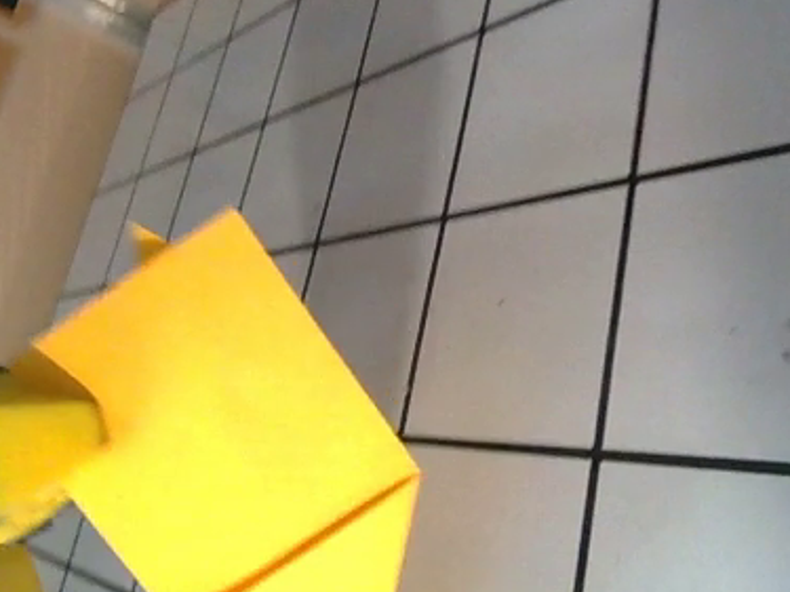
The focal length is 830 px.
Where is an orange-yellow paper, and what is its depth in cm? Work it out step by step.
Location: (251, 485)
Edge pixels: (140, 579), (377, 411)
Apparent size = sqrt((377 - 140)**2 + (579 - 411)**2) = 291 px
Physical size ~ 9.0 cm
Distance from the camera = focal length * physical size / apparent size = 830 * 9.0 / 291 = 25.7 cm
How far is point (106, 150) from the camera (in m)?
0.807
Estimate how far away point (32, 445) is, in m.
0.237
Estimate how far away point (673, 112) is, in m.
0.300
